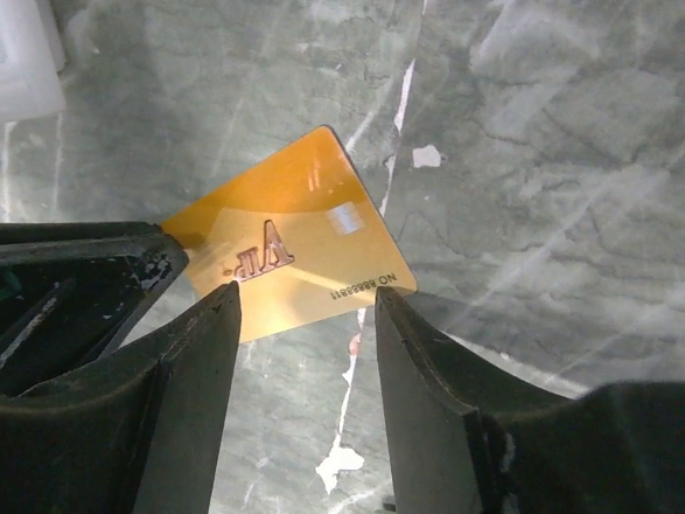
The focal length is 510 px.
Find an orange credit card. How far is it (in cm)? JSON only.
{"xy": [284, 233], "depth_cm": 16.0}
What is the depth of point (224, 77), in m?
0.146
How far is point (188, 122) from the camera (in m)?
0.159
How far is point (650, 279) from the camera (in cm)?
11.5
